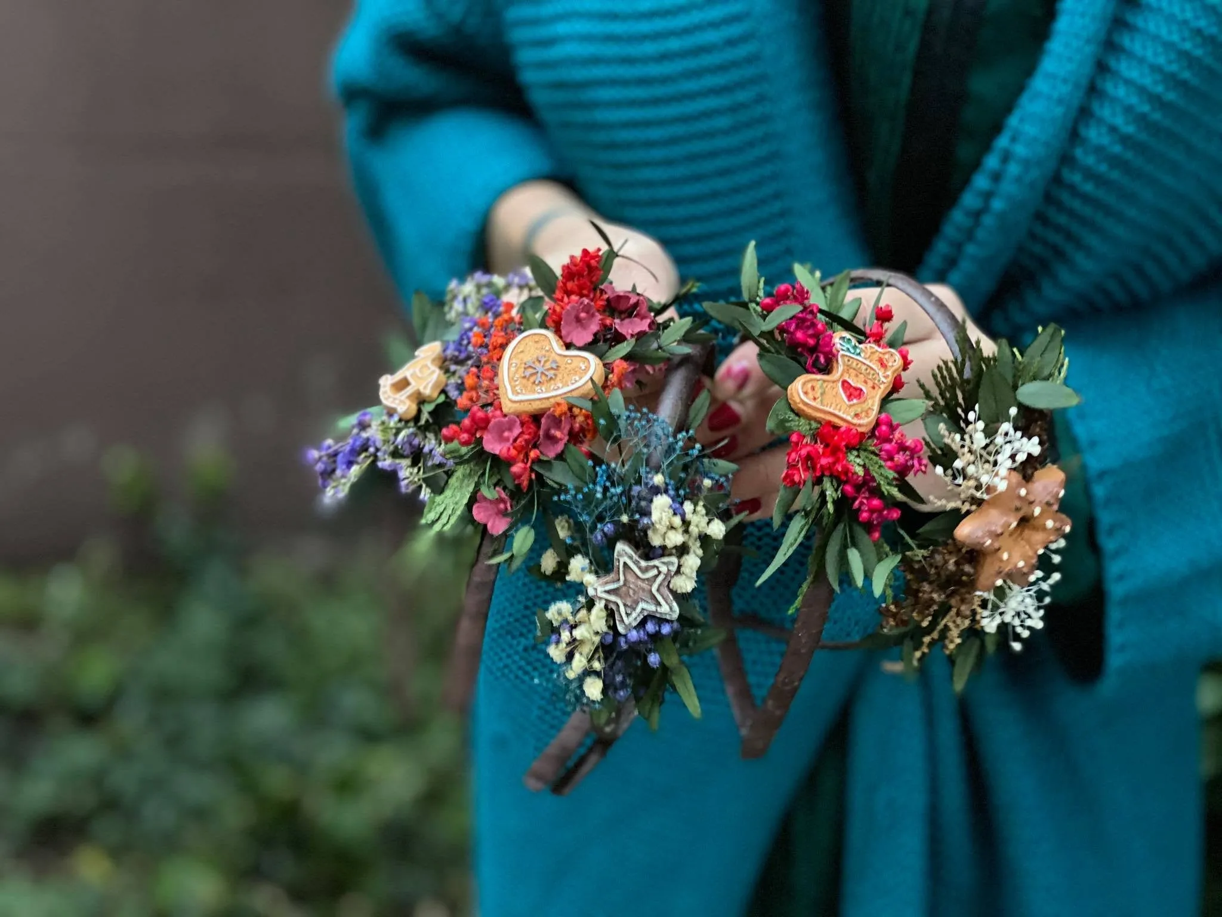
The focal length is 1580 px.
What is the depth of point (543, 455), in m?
0.68
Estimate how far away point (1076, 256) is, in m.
0.80
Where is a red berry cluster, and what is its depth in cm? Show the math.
Position in the image: (848, 471)
Endpoints: (786, 454), (924, 470)
Size in the image = √((924 − 786)² + (470 − 454)²) = 139 px
Actual size ≈ 5.8 cm
Distance from the camera = focal length × actual size / size in the image = 1580 × 5.8 / 139 = 65.9 cm
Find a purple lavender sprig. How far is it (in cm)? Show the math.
Position in the image: (376, 452)
Endpoints: (307, 462), (440, 446)
Size in the image = √((440 − 307)² + (462 − 446)²) = 134 px
Actual size ≈ 6.2 cm
Distance from the camera = focal length × actual size / size in the image = 1580 × 6.2 / 134 = 73.1 cm
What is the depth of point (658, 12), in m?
0.81
